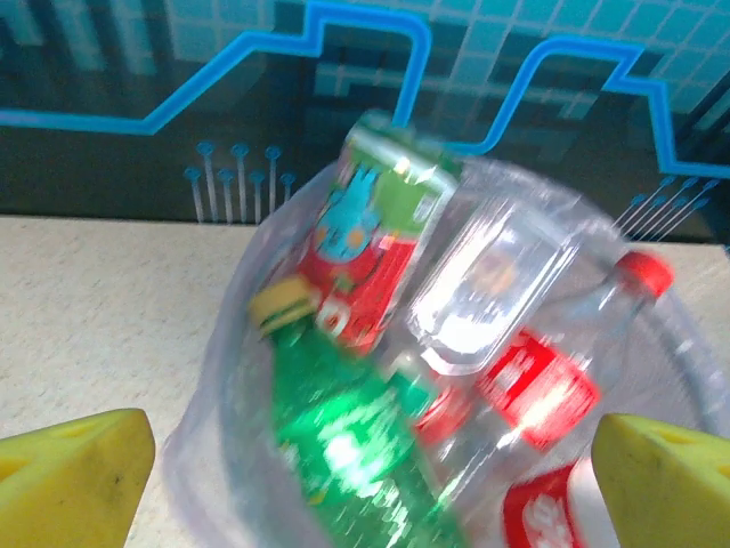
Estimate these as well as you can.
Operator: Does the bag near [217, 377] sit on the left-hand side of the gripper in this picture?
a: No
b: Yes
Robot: b
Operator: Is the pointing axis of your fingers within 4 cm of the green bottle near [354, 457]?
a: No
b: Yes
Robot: a
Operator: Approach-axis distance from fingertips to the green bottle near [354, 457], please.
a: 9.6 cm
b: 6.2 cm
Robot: b
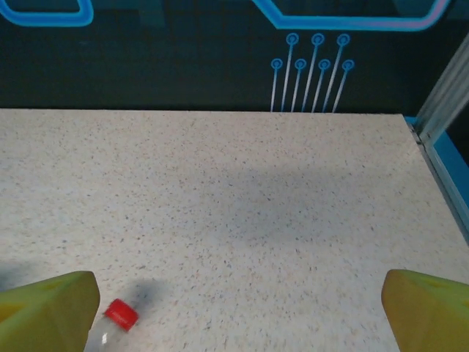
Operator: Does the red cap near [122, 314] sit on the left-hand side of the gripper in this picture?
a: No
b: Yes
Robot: b
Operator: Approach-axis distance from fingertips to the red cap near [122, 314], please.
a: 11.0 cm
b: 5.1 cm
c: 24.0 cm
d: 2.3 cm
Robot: a
